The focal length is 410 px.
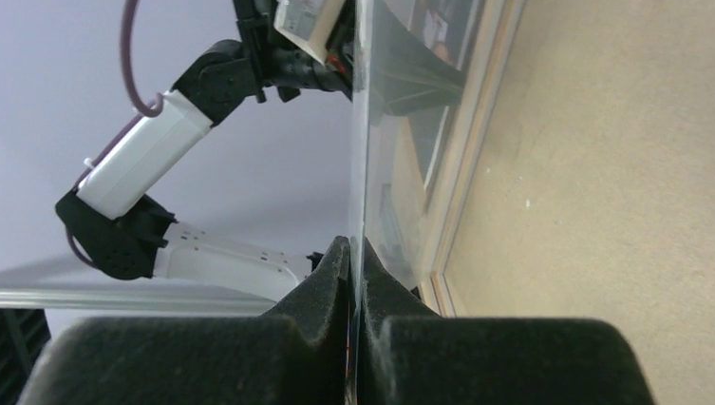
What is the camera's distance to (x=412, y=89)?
35.3cm

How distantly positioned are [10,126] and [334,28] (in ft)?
2.428

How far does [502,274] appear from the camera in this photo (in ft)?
1.003

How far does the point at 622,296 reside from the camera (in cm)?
18.5

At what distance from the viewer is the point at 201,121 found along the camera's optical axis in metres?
0.413

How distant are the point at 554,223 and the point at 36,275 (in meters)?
1.049

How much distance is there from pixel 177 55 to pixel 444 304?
609mm

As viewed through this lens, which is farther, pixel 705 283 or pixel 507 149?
pixel 507 149

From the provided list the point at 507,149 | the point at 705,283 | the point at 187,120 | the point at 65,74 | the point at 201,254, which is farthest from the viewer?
the point at 65,74

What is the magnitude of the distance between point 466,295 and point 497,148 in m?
0.136

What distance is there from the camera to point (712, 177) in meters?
0.145

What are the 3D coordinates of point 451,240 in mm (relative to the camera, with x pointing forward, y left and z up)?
(419, -95, -38)

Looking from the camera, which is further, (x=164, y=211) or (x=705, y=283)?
(x=164, y=211)

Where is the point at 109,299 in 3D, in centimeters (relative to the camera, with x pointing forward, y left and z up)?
(91.1, 55.5, -21.7)

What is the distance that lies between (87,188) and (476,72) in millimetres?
420

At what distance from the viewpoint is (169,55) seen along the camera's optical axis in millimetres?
704

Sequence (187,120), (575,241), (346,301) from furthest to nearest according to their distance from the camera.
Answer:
1. (187,120)
2. (575,241)
3. (346,301)

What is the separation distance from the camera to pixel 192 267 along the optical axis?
0.528 metres

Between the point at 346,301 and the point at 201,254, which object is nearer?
the point at 346,301

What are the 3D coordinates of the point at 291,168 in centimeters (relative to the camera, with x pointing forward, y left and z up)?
(81.2, 13.1, 6.6)

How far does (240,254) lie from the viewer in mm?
541

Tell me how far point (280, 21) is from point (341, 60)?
0.187 feet

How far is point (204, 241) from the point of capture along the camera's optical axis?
1.755ft
